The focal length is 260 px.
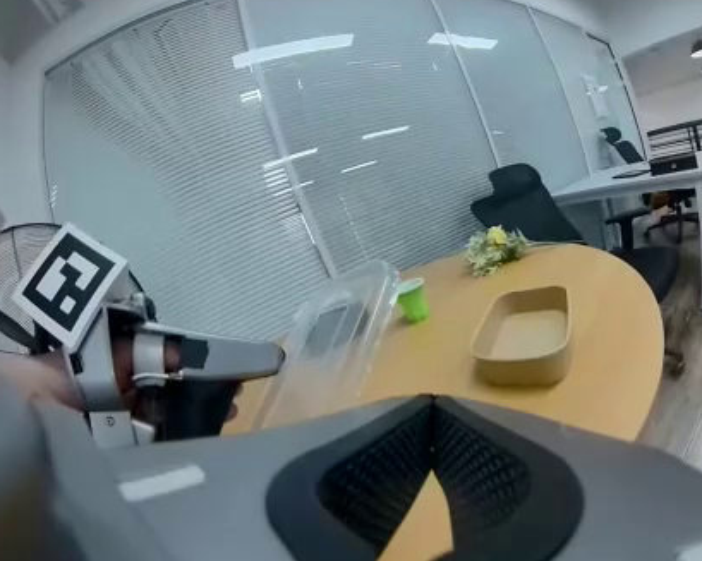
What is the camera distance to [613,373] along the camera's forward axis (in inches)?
6.36

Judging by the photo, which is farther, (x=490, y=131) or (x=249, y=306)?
(x=490, y=131)

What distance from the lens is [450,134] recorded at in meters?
1.20

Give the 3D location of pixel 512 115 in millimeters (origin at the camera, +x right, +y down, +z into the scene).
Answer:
(968, -1085, 1261)

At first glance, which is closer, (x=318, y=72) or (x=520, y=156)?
(x=318, y=72)

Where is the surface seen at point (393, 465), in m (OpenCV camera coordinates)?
(0.011, 0.066, 0.081)

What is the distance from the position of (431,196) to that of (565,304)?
3.413 feet

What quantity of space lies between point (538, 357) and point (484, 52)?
77.56 inches

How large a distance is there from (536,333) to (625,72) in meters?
4.52

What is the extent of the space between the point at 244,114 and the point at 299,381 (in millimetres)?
1215

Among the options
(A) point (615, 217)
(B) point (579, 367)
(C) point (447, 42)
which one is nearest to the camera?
(B) point (579, 367)

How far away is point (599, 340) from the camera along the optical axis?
0.21m

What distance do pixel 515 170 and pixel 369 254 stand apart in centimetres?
85.5

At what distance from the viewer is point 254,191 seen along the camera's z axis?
3.445 ft

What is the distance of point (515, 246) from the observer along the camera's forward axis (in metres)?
0.57

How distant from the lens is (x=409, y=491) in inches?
3.44

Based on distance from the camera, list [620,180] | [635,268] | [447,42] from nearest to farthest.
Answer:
[635,268] → [620,180] → [447,42]

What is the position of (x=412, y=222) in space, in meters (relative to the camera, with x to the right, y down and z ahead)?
(0.285, -0.280, 1.191)

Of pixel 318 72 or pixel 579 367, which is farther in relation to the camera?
pixel 318 72

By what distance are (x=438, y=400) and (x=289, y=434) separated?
2.29 inches

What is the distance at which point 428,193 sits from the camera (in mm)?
1195

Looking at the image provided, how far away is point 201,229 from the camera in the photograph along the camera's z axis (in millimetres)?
1016

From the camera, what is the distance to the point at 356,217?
44.92 inches
